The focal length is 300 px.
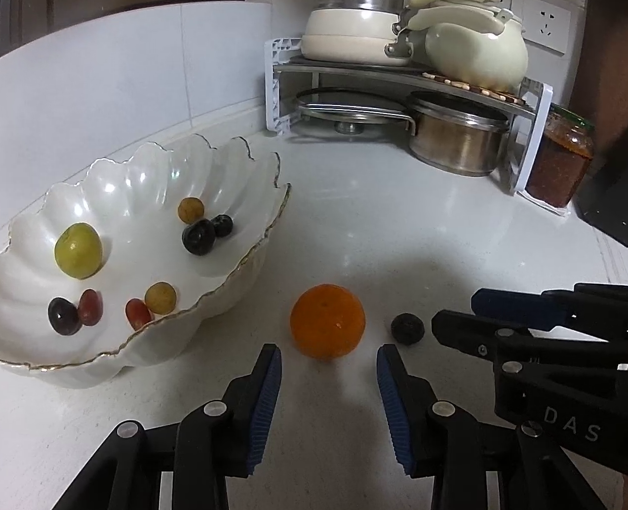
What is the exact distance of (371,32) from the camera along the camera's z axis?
329 mm

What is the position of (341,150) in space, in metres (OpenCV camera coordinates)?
(0.041, -0.158, 0.440)

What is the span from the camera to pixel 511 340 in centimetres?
9.3

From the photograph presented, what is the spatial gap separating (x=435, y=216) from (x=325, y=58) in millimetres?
275

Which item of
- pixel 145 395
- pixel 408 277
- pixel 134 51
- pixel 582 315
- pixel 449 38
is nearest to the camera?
pixel 582 315

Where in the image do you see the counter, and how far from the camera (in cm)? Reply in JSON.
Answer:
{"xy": [431, 236], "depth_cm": 28.0}

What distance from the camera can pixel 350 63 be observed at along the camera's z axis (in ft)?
1.191

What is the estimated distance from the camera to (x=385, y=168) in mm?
397

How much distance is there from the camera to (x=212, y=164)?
290 millimetres

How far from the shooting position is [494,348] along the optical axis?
100 mm

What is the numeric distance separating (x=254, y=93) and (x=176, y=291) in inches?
16.17

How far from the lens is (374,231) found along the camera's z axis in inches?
11.12

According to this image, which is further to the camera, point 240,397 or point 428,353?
point 428,353

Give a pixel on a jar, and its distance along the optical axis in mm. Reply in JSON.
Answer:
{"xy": [560, 162], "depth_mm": 299}

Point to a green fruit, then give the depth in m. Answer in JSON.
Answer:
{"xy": [78, 251], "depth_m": 0.200}

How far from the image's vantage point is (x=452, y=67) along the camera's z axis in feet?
1.085

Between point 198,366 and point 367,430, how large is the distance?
0.110 meters

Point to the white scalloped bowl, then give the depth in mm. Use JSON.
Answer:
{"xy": [234, 172], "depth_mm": 275}

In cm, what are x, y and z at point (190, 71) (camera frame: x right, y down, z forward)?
(-18.1, -26.8, 35.7)

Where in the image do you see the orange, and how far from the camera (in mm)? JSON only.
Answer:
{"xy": [328, 321], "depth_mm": 168}

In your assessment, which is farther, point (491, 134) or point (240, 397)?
point (491, 134)

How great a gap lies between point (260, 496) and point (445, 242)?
0.257 metres

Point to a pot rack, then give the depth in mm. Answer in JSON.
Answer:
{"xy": [407, 73], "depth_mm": 349}
